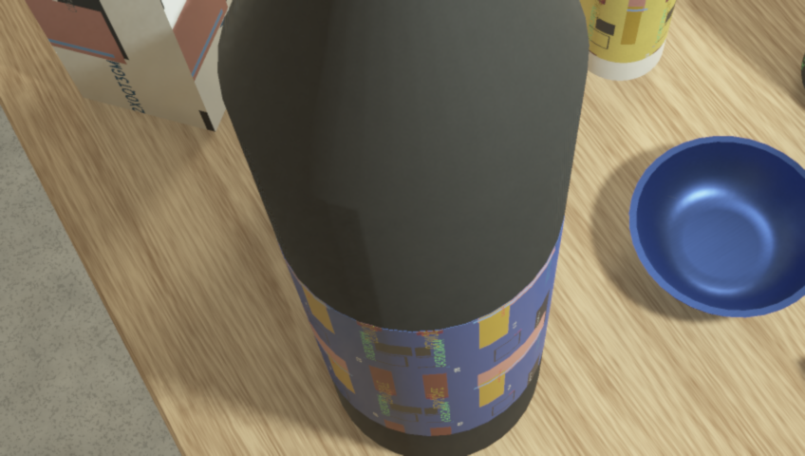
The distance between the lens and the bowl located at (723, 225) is 492 millimeters.
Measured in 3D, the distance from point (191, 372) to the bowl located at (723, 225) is 238 millimeters.
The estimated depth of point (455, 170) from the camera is 244 millimeters.
